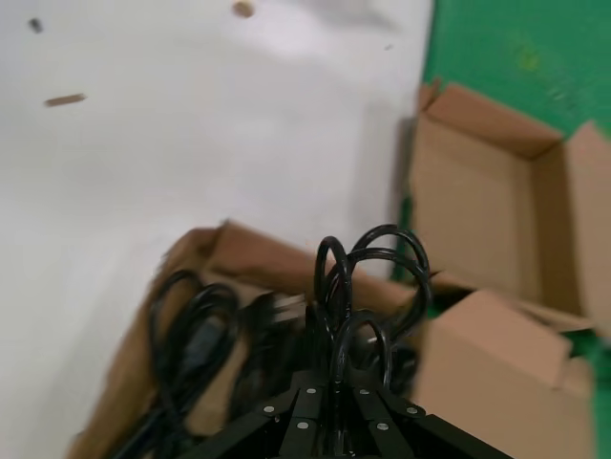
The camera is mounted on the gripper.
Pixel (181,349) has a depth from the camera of 286 mm.
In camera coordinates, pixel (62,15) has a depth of 390 mm.
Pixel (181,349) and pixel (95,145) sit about 208 mm from each other.
